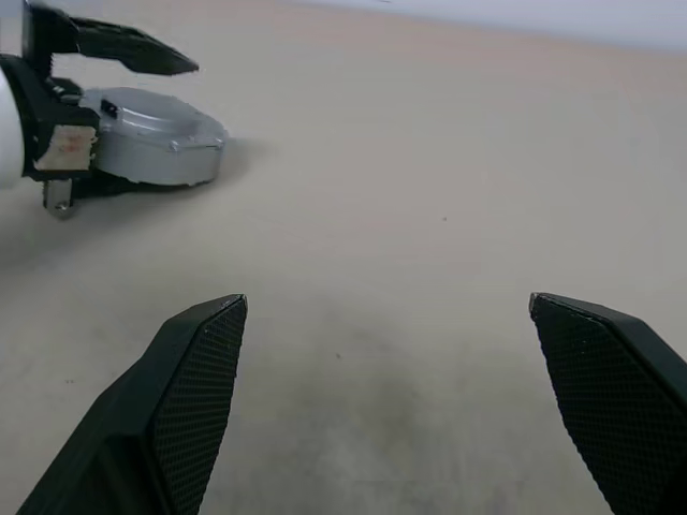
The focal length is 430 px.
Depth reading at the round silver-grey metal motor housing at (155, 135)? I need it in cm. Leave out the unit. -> 21.1
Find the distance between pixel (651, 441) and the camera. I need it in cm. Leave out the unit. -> 6.5
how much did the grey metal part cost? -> Can't tell its price from a photo.
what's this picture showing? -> A wrist-camera style view of an open gripper over a mostly bare light surface, with a grey metal part and another black tool at the upper left.
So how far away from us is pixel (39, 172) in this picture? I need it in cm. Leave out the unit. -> 18.7
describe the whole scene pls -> Two dark gripper fingers with textured inner faces reach in from the bottom corners over a pale, slightly smudged surface. At the upper left, a second black gripper-like tool is next to a rounded grey metal part. The rest of the surface is mostly empty.
